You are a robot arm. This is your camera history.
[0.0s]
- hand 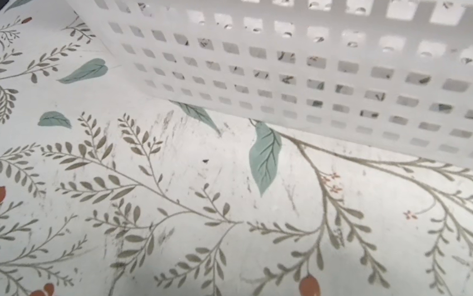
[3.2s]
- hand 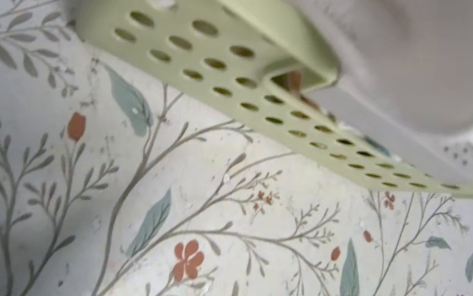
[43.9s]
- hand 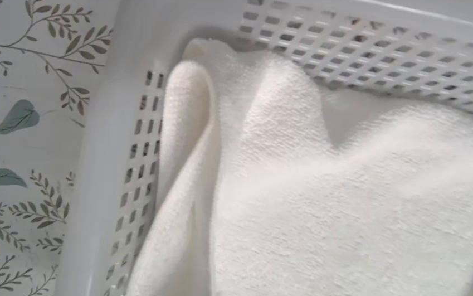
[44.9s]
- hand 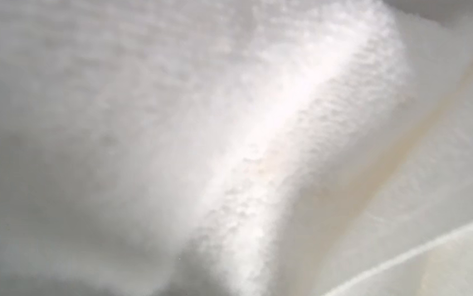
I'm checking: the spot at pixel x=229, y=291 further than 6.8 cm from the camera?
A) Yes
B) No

A)

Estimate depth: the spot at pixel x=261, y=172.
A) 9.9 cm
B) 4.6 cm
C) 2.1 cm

A)

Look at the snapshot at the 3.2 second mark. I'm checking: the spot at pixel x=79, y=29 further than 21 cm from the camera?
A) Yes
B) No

B)

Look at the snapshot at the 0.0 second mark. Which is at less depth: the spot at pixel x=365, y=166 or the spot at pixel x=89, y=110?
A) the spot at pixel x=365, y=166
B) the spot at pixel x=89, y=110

A)

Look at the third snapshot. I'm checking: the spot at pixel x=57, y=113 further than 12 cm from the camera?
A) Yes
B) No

A)

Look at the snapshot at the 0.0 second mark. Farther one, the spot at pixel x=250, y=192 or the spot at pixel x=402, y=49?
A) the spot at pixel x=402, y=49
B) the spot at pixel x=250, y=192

B)

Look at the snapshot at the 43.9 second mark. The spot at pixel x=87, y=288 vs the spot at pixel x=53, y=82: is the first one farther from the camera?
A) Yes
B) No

B)

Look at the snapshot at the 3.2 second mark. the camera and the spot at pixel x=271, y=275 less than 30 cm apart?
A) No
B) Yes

B)

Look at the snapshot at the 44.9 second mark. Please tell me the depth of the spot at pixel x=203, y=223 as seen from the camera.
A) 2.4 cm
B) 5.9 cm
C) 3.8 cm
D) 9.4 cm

D)

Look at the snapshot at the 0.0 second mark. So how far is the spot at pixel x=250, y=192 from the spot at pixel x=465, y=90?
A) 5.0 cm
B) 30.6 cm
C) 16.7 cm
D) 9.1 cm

D)

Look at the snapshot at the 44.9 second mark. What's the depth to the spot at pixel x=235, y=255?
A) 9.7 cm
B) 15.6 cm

A)

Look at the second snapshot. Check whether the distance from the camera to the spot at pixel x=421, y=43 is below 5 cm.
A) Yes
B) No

B)

